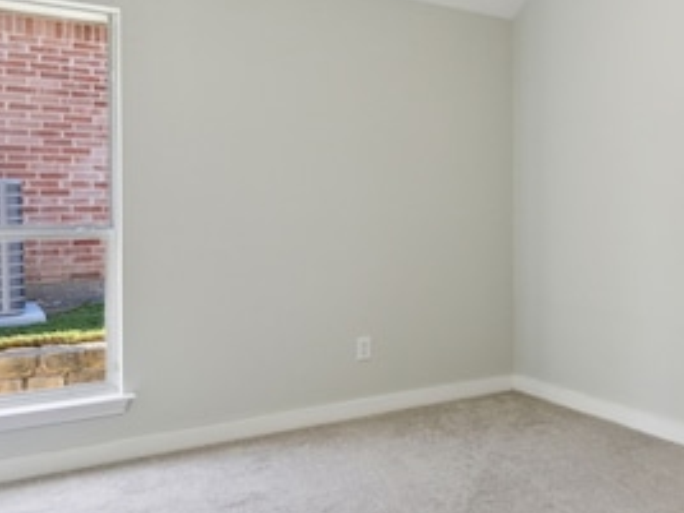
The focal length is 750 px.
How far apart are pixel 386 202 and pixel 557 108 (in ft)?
3.73

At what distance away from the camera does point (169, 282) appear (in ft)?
12.5

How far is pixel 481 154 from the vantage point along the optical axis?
4.51m

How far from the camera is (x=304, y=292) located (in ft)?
13.5

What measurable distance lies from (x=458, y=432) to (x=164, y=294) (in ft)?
5.18

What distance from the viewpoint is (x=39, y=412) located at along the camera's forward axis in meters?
3.65

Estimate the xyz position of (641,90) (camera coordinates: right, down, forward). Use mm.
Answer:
(1526, -849, 3551)

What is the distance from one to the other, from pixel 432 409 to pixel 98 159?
7.08 feet

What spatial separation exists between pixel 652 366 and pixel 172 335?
2.35 meters

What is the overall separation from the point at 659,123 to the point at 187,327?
8.23 feet

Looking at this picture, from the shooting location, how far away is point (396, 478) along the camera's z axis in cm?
329

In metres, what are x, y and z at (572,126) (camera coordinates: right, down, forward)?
(1.31, -0.74, 4.05)

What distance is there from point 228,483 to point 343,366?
102cm

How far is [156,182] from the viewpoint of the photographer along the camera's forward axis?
378 centimetres

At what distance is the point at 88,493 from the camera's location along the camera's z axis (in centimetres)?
341

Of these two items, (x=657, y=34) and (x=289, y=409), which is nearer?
(x=657, y=34)

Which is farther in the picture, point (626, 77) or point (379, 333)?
point (379, 333)

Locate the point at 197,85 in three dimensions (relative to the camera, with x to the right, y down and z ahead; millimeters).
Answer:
(-663, -840, 3815)

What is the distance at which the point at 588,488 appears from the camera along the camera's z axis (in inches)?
118

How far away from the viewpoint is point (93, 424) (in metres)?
3.75
